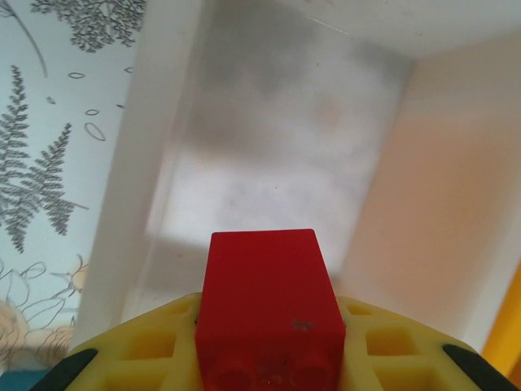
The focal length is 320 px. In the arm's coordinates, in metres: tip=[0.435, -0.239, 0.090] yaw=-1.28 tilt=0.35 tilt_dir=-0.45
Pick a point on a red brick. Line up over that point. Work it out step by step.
Red brick: pixel (264, 293)
Spot straight below the gripper: (269, 312)
Error right in the image ≈ -0.005 m
Error up in the image ≈ 0.015 m
Image right, in the arm's axes = (cos(yaw), sin(yaw)) = (cos(-1.28), sin(-1.28)) = (0.287, -0.958)
Image up, in the arm's axes = (-sin(yaw), cos(yaw)) = (0.958, 0.287)
Move = error right × image right + error up × image up = -0.005 × (0.287, -0.958) + 0.015 × (0.958, 0.287) = (0.013, 0.009) m
New position = tip + move = (0.435, -0.239) + (0.013, 0.009) = (0.448, -0.230) m
Distance to move = √(0.013² + 0.009²) = 0.016 m
Lined up already (within 0.02 m)? 0.016 < 0.02, so yes
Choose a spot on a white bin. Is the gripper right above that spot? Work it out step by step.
White bin: pixel (167, 155)
Spot straight below the gripper: (269, 312)
Error right in the image ≈ -0.030 m
Error up in the image ≈ 0.043 m
Image right, in the arm's axes = (cos(yaw), sin(yaw)) = (cos(-1.28), sin(-1.28)) = (0.287, -0.958)
Image up, in the arm's axes = (-sin(yaw), cos(yaw)) = (0.958, 0.287)
Move = error right × image right + error up × image up = -0.030 × (0.287, -0.958) + 0.043 × (0.958, 0.287) = (0.033, 0.041) m
New position = tip + move = (0.435, -0.239) + (0.033, 0.041) = (0.468, -0.198) m
Distance to move = √(0.033² + 0.041²) = 0.053 m
Lined up (within 0.02 m)? 0.053 ≥ 0.02, so no
